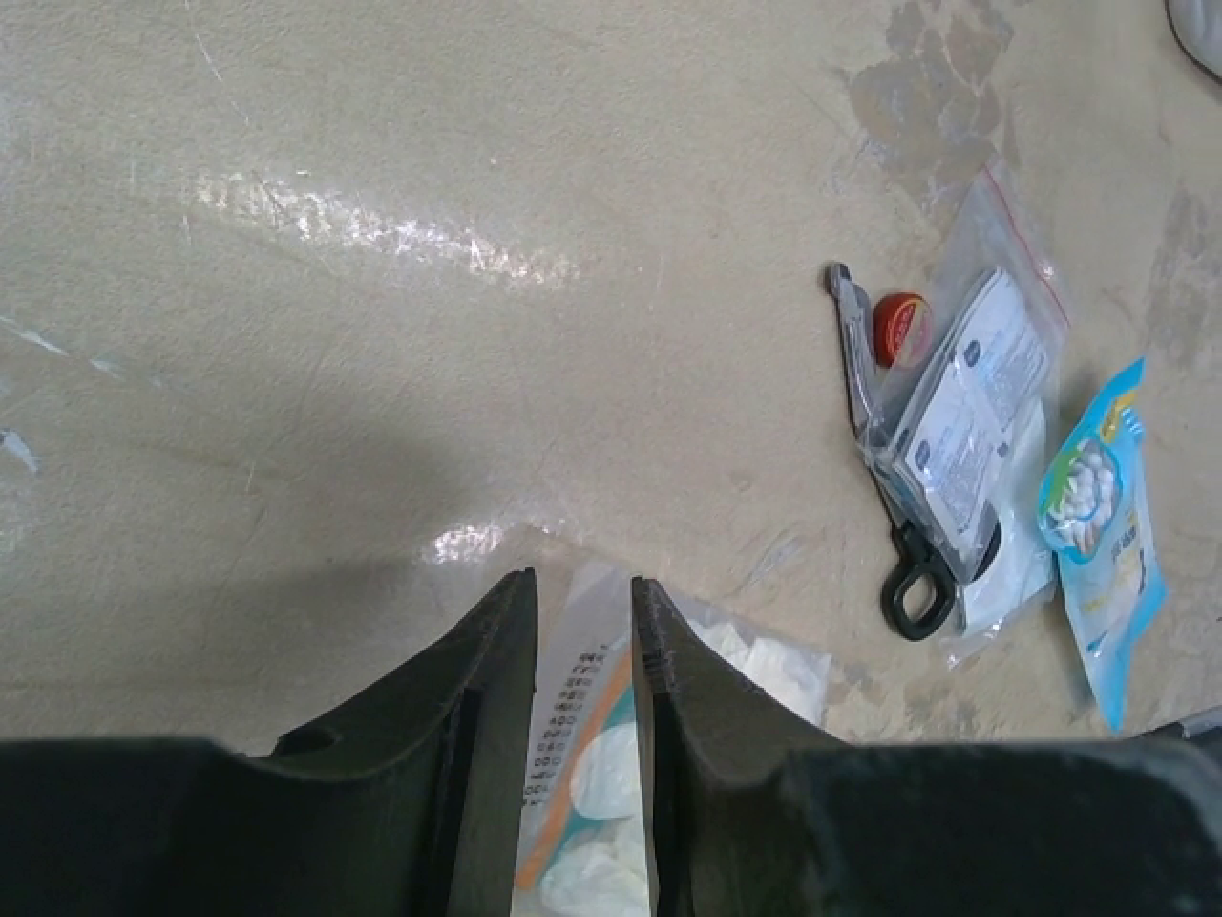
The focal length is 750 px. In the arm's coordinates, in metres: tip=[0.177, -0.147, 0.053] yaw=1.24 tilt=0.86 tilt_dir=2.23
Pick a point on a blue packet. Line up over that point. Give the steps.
Blue packet: pixel (1096, 530)
Going straight down, the gripper lands at: (495, 541)
Gap right in the image ≈ 0.274 m
Gap up in the image ≈ -0.031 m
Image right, in the arm's axes = (cos(yaw), sin(yaw)) = (cos(1.24), sin(1.24)) = (0.325, 0.946)
Image up, in the arm's axes = (-sin(yaw), cos(yaw)) = (-0.946, 0.325)
Move = gap right * image right + gap up * image up = 0.274 * (0.325, 0.946) + (-0.031) * (-0.946, 0.325) = (0.118, 0.249) m
Goal = tip + move = (0.177, -0.147) + (0.118, 0.249) = (0.295, 0.102) m
Length of the move = sqrt(0.118^2 + 0.249^2) = 0.276 m
Lined up to begin with (within 0.02 m)? 0.276 >= 0.02, so no
